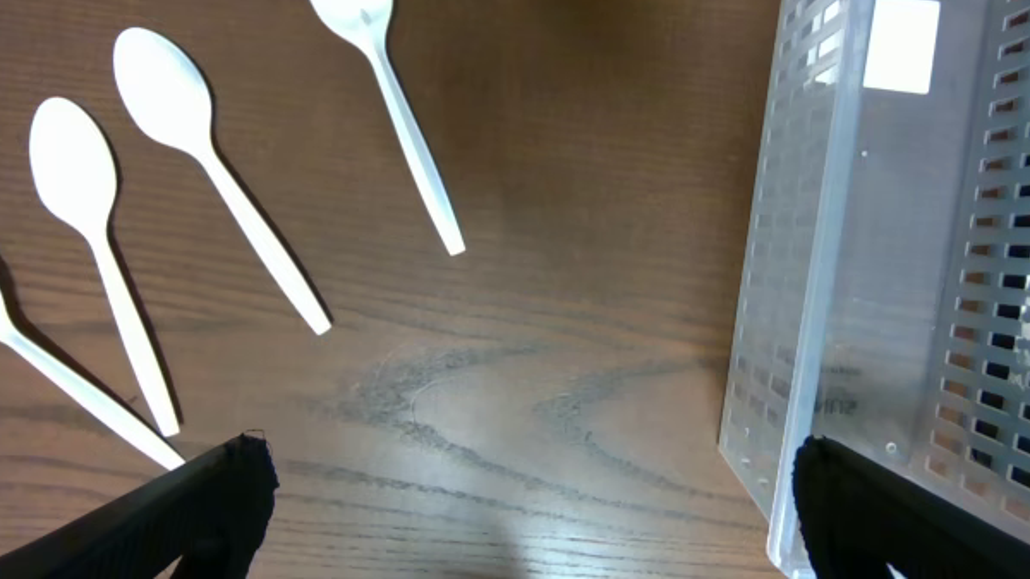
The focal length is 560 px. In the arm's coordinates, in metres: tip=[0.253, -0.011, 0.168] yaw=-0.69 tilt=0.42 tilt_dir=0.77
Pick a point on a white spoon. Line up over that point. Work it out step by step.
White spoon: pixel (67, 146)
Where the gripper would land: (507, 323)
Offset right in the picture ≈ -0.209 m
Offset up in the picture ≈ 0.082 m
Picture right, in the arm's axes = (cos(yaw), sin(yaw)) = (cos(-0.69), sin(-0.69)) = (0.771, -0.637)
Picture up, in the arm's axes = (-sin(yaw), cos(yaw)) = (0.637, 0.771)
Move = offset right × picture right + offset up × picture up = -0.209 × (0.771, -0.637) + 0.082 × (0.637, 0.771) = (-0.109, 0.196) m
Target = tip + move = (0.253, -0.011) + (-0.109, 0.196) = (0.144, 0.185) m
Distance to move = √((-0.109)² + 0.196²) = 0.224 m
Lined up before the move (within 0.02 m)? 0.224 ≥ 0.02, so no
